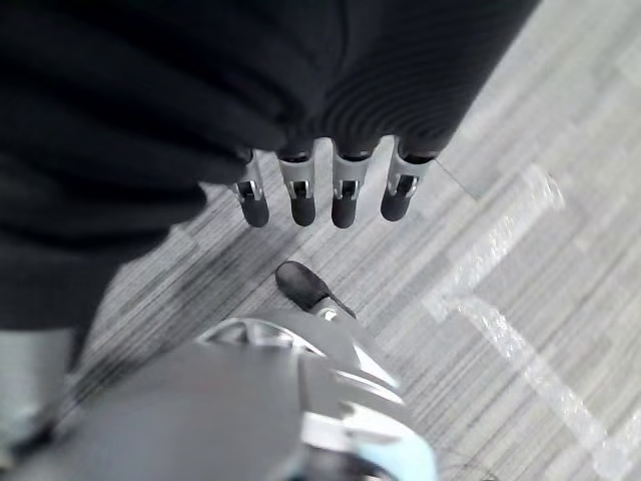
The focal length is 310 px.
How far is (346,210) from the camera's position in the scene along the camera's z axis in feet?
0.722

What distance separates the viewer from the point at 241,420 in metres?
0.145

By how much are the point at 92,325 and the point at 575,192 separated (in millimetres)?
856

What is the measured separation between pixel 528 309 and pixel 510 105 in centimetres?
42.5

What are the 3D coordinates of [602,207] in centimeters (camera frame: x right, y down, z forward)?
(62.8, -10.3, 66.0)

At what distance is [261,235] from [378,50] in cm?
56.0

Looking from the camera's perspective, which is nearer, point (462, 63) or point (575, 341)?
point (462, 63)

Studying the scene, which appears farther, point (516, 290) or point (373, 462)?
point (516, 290)

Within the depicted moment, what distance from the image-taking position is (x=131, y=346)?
591mm

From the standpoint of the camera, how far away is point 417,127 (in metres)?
0.103

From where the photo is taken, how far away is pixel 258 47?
2.40 inches

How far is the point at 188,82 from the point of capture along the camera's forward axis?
7.0 centimetres

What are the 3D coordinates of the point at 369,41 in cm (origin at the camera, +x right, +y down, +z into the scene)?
(1.3, -4.4, 6.5)

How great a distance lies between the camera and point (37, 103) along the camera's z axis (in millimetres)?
61

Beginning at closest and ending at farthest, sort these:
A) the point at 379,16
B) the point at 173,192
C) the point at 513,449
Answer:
the point at 379,16 < the point at 173,192 < the point at 513,449

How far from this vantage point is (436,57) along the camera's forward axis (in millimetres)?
76

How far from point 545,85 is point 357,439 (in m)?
0.843

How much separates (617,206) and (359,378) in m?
0.797

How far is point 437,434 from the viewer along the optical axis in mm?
604

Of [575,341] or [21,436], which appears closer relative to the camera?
[21,436]

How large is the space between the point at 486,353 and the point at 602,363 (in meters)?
0.251

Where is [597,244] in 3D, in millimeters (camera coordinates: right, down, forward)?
(611, -26, 654)

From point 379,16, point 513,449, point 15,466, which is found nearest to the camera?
point 379,16
